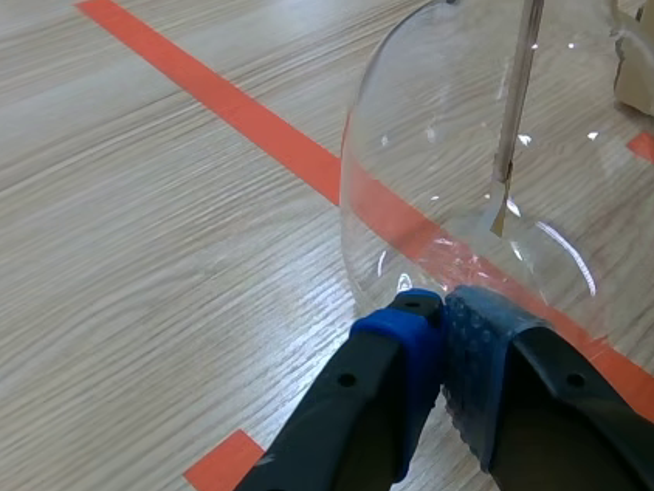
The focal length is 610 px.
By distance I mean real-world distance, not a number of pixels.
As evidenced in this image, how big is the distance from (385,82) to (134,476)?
4.95 inches

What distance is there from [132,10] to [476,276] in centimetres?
32.2

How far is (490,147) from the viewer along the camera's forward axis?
134 millimetres

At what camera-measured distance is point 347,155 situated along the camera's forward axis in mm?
162

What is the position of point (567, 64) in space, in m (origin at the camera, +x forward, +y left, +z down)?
(0.128, -0.051, -0.039)

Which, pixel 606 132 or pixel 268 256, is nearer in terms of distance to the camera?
pixel 606 132

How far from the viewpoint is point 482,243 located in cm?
14.4

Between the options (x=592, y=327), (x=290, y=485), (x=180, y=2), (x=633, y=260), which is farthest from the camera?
(x=180, y=2)

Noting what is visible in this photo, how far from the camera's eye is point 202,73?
328 mm

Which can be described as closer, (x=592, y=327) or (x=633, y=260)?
(x=633, y=260)

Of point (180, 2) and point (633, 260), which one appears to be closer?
point (633, 260)

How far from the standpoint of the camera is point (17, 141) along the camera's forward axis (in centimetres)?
29.7

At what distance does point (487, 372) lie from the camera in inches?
4.12

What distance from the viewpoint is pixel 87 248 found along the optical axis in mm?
241

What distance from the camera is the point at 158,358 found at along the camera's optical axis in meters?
0.20

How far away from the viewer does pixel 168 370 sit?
0.20 m

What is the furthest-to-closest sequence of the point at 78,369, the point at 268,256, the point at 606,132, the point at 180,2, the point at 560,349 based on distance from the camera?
the point at 180,2 → the point at 268,256 → the point at 78,369 → the point at 606,132 → the point at 560,349

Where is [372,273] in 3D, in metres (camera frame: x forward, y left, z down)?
(0.167, -0.013, 0.008)

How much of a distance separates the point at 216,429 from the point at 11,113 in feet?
0.71

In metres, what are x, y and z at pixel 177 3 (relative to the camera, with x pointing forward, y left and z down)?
(0.390, 0.089, -0.146)

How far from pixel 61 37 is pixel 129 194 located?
0.16 metres

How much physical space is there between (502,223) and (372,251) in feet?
0.12

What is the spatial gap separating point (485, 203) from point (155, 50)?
0.868ft
